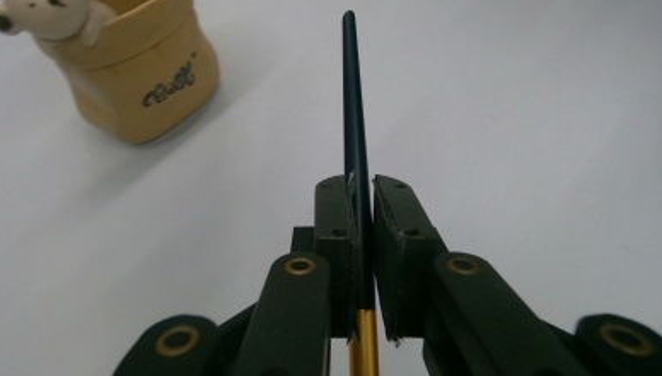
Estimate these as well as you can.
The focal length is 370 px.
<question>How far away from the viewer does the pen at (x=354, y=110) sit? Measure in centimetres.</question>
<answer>10 centimetres</answer>
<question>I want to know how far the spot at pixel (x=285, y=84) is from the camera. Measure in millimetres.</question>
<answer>239 millimetres</answer>
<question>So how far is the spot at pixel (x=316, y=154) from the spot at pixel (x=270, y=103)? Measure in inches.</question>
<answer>2 inches</answer>
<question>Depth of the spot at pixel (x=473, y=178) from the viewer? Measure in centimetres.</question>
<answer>21 centimetres</answer>
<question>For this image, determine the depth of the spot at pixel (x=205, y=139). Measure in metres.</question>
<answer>0.22 metres</answer>
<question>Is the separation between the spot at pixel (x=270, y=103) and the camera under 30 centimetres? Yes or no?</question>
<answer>yes</answer>
